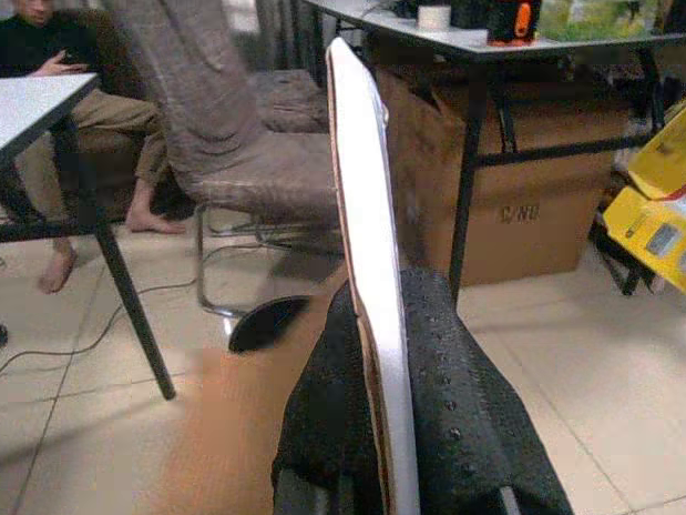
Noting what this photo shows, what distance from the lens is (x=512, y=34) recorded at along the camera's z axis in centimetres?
75.5

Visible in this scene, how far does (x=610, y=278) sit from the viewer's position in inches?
50.16

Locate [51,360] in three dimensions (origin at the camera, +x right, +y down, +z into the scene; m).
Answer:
(-0.715, 0.251, 1.089)

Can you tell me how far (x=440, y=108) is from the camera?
1.039m

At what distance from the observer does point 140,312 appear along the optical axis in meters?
0.853

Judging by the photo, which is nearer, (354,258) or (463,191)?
(354,258)

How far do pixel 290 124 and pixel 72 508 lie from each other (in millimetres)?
1059

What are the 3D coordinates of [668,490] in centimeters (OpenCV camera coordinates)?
(60.5, 43.2, 81.4)

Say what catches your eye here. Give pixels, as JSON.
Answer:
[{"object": "thin white card", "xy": [367, 215]}, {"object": "seated person", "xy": [106, 113]}]

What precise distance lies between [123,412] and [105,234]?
421 mm

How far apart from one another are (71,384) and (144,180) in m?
0.710

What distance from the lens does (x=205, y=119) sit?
3.304 ft

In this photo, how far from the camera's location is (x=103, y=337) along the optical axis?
1141 millimetres

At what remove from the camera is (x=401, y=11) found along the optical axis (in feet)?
4.057

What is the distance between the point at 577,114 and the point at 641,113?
20.4cm

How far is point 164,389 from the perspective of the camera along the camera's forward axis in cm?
97.1

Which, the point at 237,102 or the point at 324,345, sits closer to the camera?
the point at 324,345

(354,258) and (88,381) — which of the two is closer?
(354,258)
